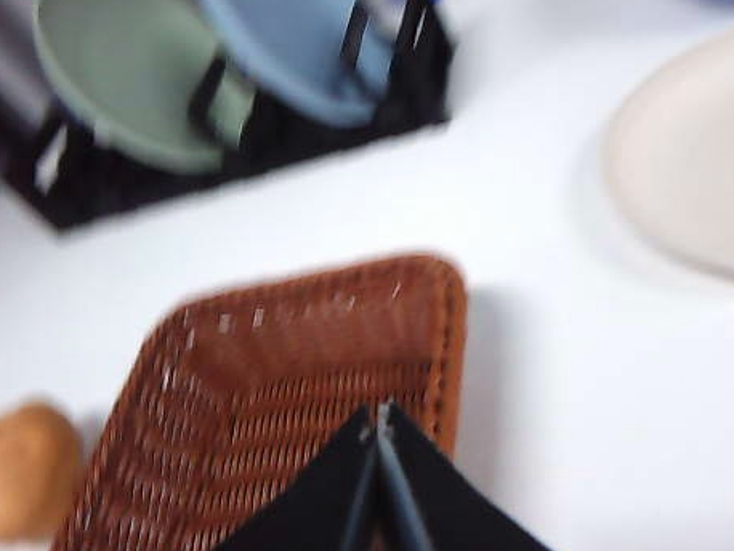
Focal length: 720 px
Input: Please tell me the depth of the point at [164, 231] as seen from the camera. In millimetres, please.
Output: 621 mm
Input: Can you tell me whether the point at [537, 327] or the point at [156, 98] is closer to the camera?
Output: The point at [537, 327]
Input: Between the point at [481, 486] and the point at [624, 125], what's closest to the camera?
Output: The point at [481, 486]
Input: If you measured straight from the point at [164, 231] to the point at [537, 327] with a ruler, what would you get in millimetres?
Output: 361 mm
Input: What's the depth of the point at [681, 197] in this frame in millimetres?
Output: 394 mm
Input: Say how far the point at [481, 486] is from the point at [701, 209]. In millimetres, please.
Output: 189 mm
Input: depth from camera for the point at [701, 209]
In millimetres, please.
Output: 384 mm
